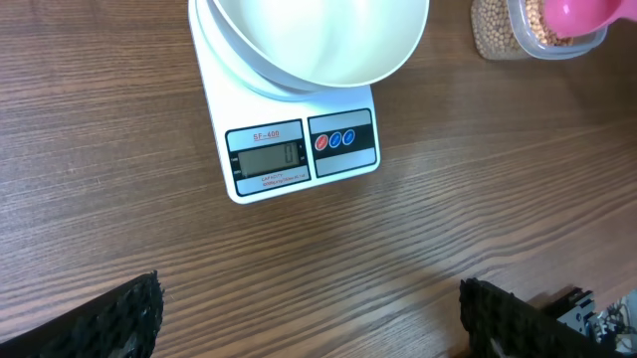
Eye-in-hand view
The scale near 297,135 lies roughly 203 millimetres from the fingertips.
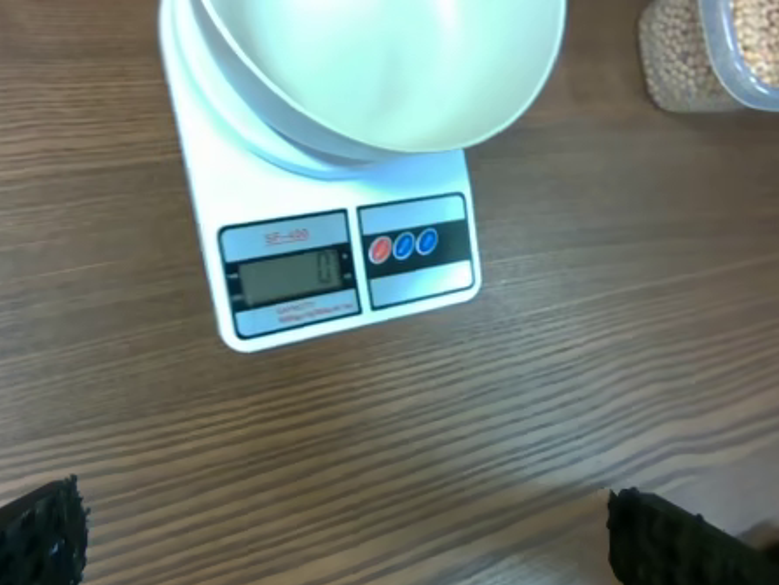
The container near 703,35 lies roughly 397 millimetres from the fingertips.
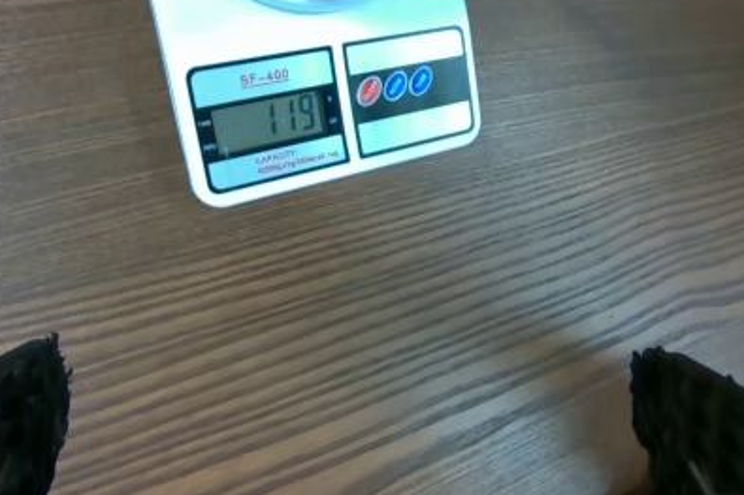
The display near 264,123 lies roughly 190 millimetres from the fingertips.
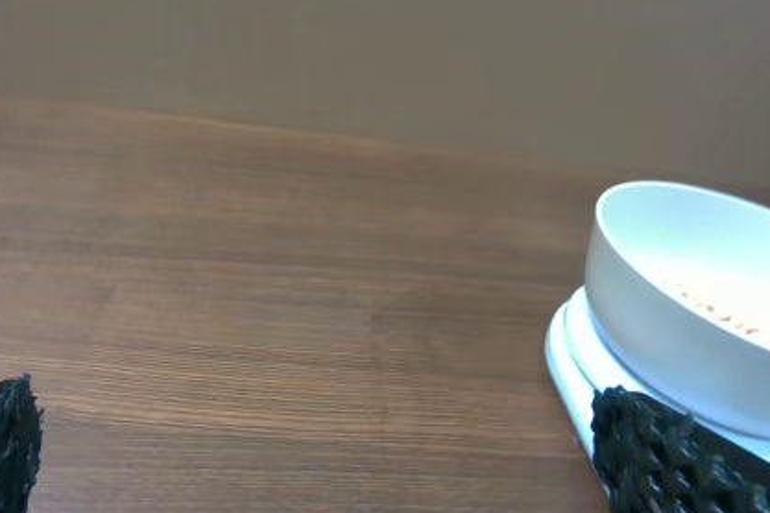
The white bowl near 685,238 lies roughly 369 millimetres from the fingertips.
